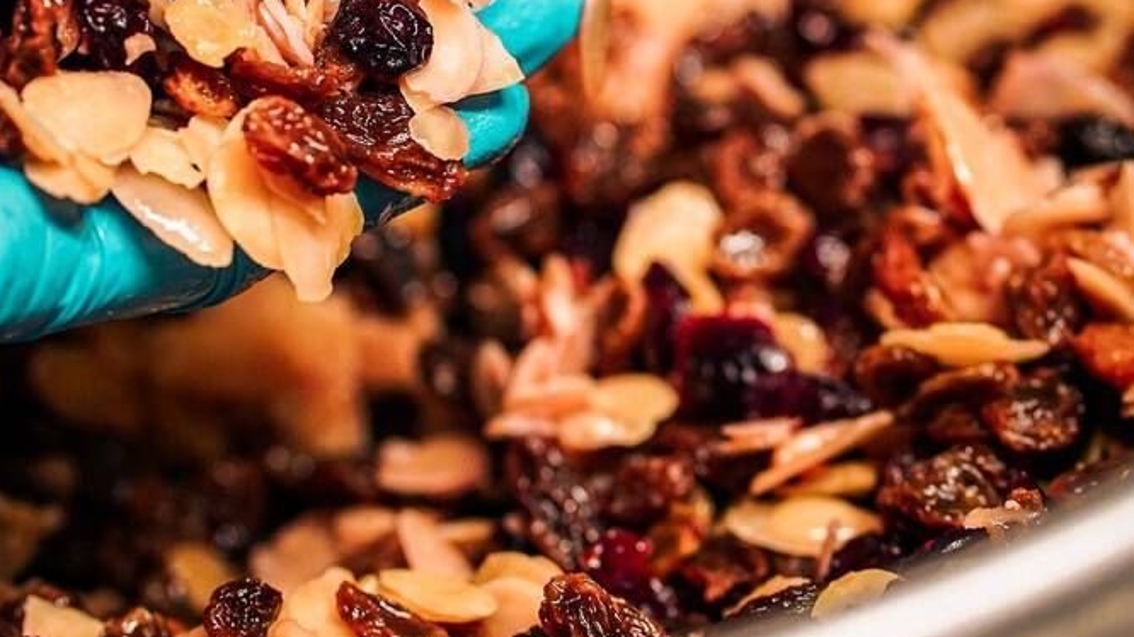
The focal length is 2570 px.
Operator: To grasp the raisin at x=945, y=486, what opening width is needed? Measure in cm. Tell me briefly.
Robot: I'd put it at 0.9cm.
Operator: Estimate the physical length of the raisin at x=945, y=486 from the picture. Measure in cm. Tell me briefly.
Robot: It's about 1.7cm long.
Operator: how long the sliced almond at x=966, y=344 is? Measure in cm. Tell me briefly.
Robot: It's 2.0cm long.
